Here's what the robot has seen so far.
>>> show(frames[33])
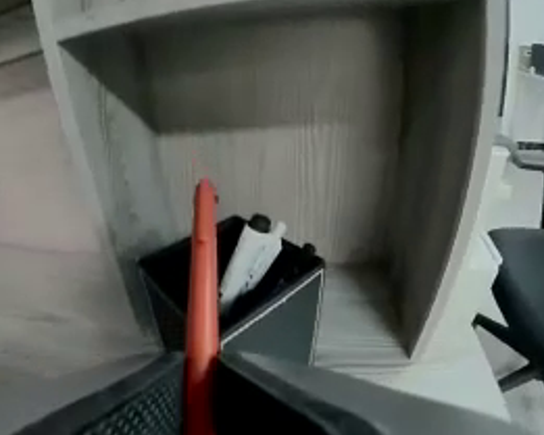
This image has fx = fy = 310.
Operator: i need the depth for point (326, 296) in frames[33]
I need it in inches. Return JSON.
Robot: {"answer_in": 13.1}
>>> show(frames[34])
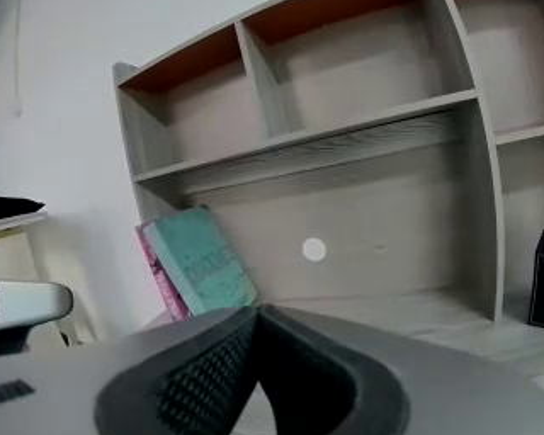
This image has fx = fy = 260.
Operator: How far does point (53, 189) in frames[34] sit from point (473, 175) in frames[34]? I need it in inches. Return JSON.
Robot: {"answer_in": 51.9}
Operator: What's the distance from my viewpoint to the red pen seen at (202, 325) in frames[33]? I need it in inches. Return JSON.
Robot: {"answer_in": 4.5}
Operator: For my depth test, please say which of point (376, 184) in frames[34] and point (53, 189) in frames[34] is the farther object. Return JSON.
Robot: {"answer": "point (53, 189) in frames[34]"}
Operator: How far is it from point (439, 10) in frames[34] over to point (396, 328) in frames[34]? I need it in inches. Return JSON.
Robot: {"answer_in": 19.5}
